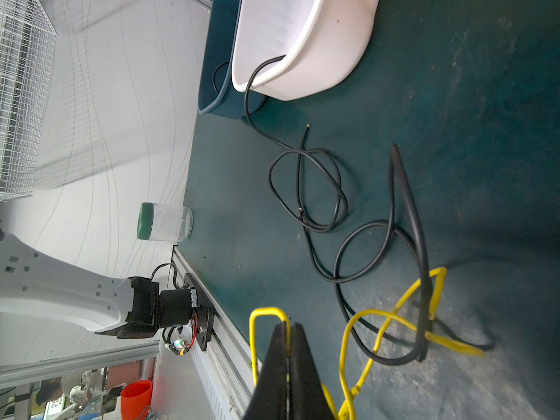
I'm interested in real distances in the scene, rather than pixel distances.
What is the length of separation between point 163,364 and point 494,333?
77.6cm

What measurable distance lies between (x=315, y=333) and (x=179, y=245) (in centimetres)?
60.2

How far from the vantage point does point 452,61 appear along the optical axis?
0.134 metres

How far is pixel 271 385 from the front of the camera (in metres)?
0.065

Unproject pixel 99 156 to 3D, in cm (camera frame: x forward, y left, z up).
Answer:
(64.3, 48.0, 13.4)

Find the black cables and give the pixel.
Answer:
[420, 254]

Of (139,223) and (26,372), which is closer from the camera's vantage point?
(139,223)

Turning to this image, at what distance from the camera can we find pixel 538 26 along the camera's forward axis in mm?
104

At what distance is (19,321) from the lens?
601 millimetres

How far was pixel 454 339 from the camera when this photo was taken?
4.78 inches

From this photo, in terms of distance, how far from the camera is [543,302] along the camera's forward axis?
0.316 feet

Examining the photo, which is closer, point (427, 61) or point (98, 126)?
point (427, 61)

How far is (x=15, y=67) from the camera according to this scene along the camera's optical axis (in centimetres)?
53.2

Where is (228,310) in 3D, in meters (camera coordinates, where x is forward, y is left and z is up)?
(0.366, 0.076, -0.142)

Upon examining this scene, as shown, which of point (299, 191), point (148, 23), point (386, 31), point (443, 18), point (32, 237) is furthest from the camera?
point (148, 23)

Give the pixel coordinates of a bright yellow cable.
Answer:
(377, 312)

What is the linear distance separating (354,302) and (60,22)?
0.863 meters

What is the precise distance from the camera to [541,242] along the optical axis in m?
0.098

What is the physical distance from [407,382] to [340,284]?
0.227ft
